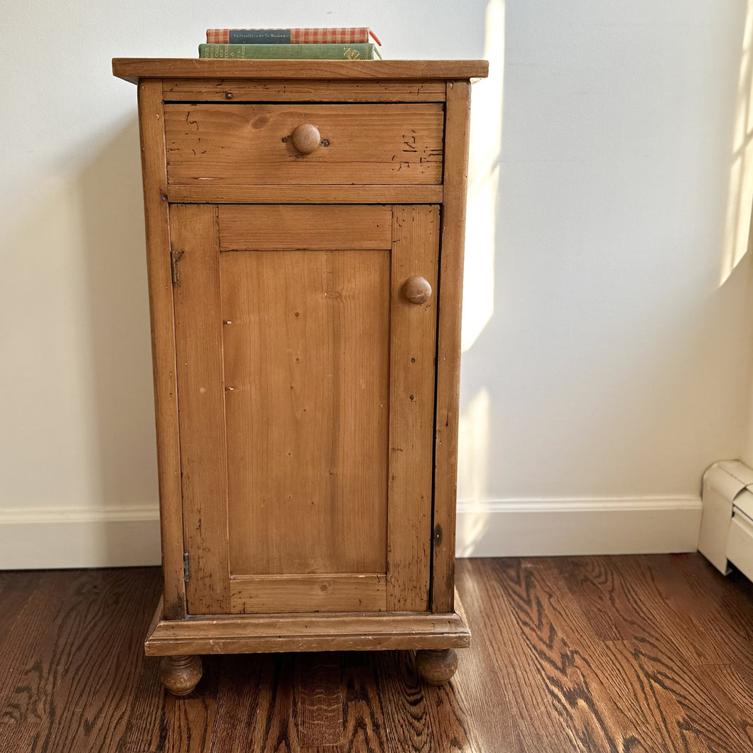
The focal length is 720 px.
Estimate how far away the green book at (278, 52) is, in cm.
116.5
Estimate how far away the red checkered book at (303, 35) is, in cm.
120.8
